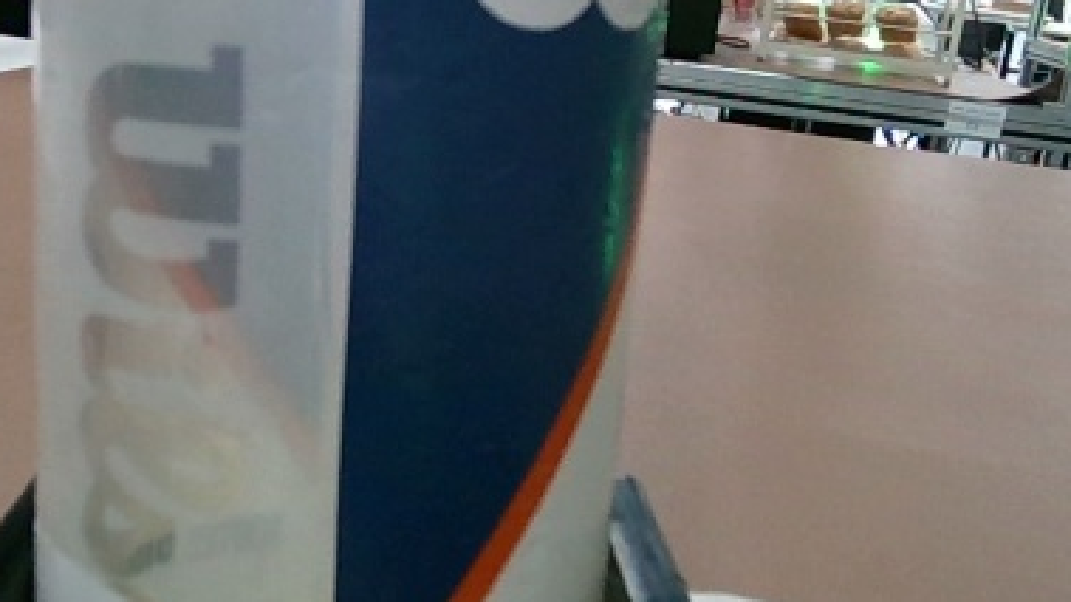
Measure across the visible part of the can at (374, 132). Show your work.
Real size ≈ 5.6 cm
Endpoints: (38, 132), (645, 132)
Size in the image = 645 - 38 = 607 px
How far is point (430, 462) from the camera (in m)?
0.09
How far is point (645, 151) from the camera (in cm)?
10.6
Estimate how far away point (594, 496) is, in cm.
10.9
